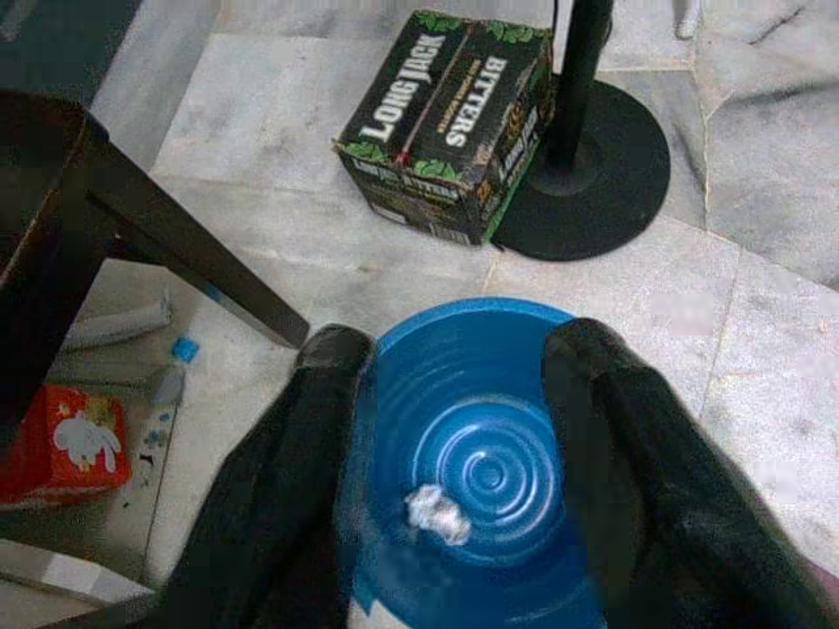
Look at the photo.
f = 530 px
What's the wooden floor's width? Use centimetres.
not visible
